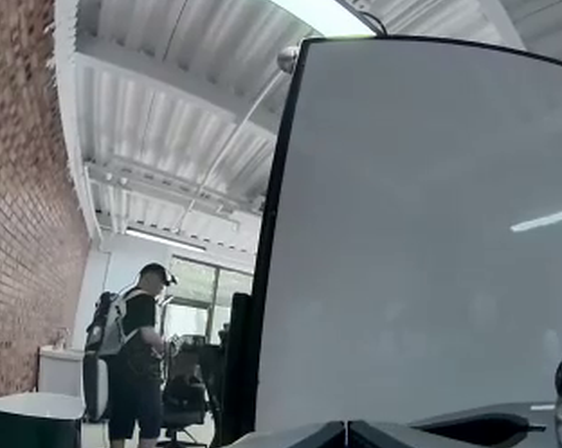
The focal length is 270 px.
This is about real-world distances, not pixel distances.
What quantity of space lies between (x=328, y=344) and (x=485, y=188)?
306 mm

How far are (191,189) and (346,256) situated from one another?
3337 millimetres

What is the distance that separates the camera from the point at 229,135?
242.7cm

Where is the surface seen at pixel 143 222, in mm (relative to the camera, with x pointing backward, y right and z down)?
(-4109, -2071, -89)

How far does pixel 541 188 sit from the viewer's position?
27.5 cm

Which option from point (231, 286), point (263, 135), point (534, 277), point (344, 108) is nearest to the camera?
point (534, 277)

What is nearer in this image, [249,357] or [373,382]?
[373,382]

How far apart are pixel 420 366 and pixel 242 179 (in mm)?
3129

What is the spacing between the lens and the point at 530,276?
0.239m

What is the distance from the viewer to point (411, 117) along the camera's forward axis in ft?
1.350

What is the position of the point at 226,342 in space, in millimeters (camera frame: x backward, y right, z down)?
(-308, -71, 139)

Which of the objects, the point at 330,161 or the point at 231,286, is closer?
the point at 330,161

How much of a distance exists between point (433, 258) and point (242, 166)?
9.470ft

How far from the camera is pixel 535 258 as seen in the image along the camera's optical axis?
0.244 metres

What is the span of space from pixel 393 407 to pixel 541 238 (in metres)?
0.285

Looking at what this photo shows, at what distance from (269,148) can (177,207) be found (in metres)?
1.683

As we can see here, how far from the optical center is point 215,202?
349.1 cm

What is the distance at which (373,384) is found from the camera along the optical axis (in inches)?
9.88

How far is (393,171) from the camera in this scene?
1.217 feet

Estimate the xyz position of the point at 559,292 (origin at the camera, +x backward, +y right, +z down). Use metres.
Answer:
(-0.210, 0.323, 0.061)

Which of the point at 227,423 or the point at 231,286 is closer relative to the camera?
the point at 227,423

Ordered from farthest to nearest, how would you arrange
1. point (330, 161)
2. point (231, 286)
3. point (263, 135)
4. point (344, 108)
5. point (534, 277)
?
point (231, 286) → point (263, 135) → point (344, 108) → point (330, 161) → point (534, 277)

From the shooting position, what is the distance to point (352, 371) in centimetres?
26.4
